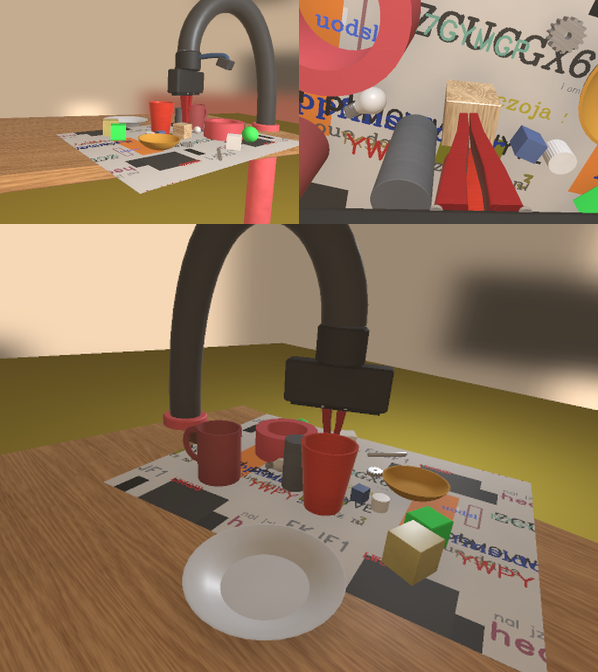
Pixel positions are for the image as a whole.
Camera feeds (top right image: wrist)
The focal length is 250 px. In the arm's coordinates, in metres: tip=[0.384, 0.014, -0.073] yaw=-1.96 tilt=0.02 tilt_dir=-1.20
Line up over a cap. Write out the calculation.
Cap: pixel (559, 157)
Where the gripper would land: (467, 117)
Offset right in the picture ~ 0.083 m
Offset up in the picture ~ -0.053 m
Picture right, in the arm's axes = (cos(yaw), sin(yaw)) = (cos(-1.96), sin(-1.96)) = (-0.379, -0.925)
Picture up, in the arm's axes = (-sin(yaw), cos(yaw)) = (0.925, -0.379)
Move = offset right * picture right + offset up * picture up = 0.083 * (-0.379, -0.925) + (-0.053) * (0.925, -0.379) = (-0.080, -0.057) m
Target = tip + move = (0.384, 0.014) + (-0.080, -0.057) = (0.304, -0.043) m
Distance to move = sqrt((-0.080)**2 + (-0.057)**2) = 0.098 m
Lined up already (within 0.02 m)? 0.098 >= 0.02, so no
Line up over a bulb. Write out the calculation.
Bulb: pixel (367, 103)
Where the gripper would land: (467, 117)
Offset right in the picture ~ -0.078 m
Offset up in the picture ~ 0.003 m
Picture right, in the arm's axes = (cos(yaw), sin(yaw)) = (cos(-1.96), sin(-1.96)) = (-0.379, -0.925)
Picture up, in the arm's axes = (-sin(yaw), cos(yaw)) = (0.925, -0.379)
Move = offset right * picture right + offset up * picture up = -0.078 * (-0.379, -0.925) + 0.003 * (0.925, -0.379) = (0.032, 0.071) m
Target = tip + move = (0.384, 0.014) + (0.032, 0.071) = (0.416, 0.085) m
Distance to move = sqrt(0.032**2 + 0.071**2) = 0.078 m
Lined up already (within 0.02 m)? 0.078 >= 0.02, so no
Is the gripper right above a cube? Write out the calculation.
Cube: pixel (468, 103)
Where the gripper would land: (467, 117)
Offset right in the picture ~ 0.000 m
Offset up in the picture ~ 0.012 m
Picture right, in the arm's axes = (cos(yaw), sin(yaw)) = (cos(-1.96), sin(-1.96)) = (-0.379, -0.925)
Picture up, in the arm's axes = (-sin(yaw), cos(yaw)) = (0.925, -0.379)
Move = offset right * picture right + offset up * picture up = 0.000 * (-0.379, -0.925) + 0.012 * (0.925, -0.379) = (0.011, -0.005) m
Target = tip + move = (0.384, 0.014) + (0.011, -0.005) = (0.395, 0.009) m
Distance to move = sqrt(0.011**2 + (-0.005)**2) = 0.012 m
Lined up (within 0.02 m)? 0.012 < 0.02, so yes
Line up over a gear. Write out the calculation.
Gear: pixel (572, 36)
Where the gripper would land: (467, 117)
Offset right in the picture ~ 0.081 m
Offset up in the picture ~ 0.051 m
Picture right, in the arm's axes = (cos(yaw), sin(yaw)) = (cos(-1.96), sin(-1.96)) = (-0.379, -0.925)
Picture up, in the arm's axes = (-sin(yaw), cos(yaw)) = (0.925, -0.379)
Move = offset right * picture right + offset up * picture up = 0.081 * (-0.379, -0.925) + 0.051 * (0.925, -0.379) = (0.016, -0.094) m
Target = tip + move = (0.384, 0.014) + (0.016, -0.094) = (0.400, -0.080) m
Distance to move = sqrt(0.016**2 + (-0.094)**2) = 0.095 m
Lined up already (within 0.02 m)? 0.095 >= 0.02, so no
